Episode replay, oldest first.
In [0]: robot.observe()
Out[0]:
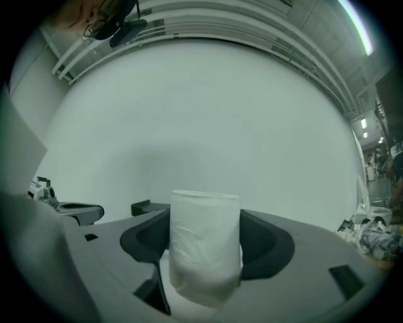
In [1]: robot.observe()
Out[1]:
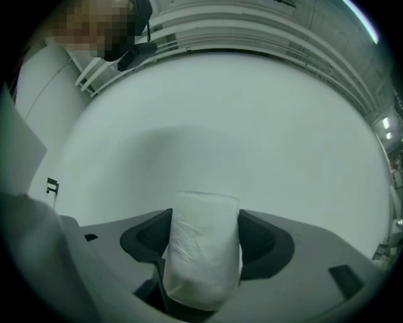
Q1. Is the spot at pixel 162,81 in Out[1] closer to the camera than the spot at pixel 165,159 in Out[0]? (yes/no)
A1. No.

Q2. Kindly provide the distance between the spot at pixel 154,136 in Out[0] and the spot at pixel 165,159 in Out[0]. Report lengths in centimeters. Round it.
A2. About 10 cm.

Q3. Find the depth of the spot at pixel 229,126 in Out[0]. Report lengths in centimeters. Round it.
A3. About 32 cm.

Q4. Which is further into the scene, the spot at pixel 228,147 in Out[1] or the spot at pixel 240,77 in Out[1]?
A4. The spot at pixel 240,77 in Out[1].

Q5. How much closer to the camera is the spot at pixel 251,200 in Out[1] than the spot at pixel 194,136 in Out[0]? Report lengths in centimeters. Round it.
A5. 16 cm.

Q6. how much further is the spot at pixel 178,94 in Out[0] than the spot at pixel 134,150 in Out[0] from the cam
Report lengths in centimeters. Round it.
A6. About 7 cm.

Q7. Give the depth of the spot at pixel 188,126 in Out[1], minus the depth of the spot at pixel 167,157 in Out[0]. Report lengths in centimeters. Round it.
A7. -5 cm.

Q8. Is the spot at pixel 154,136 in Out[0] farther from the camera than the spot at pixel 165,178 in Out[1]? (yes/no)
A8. Yes.

